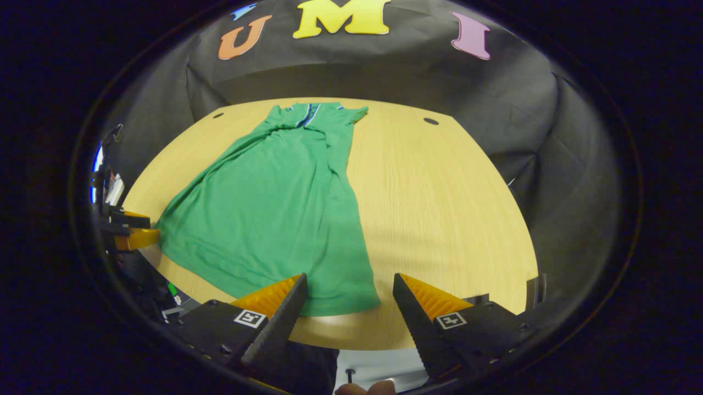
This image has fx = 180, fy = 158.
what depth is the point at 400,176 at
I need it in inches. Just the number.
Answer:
11.4
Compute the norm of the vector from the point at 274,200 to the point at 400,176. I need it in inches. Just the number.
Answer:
8.1
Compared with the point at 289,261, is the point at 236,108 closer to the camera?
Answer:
no
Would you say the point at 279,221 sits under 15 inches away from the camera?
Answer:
yes
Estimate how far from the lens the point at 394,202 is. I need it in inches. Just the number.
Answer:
9.9
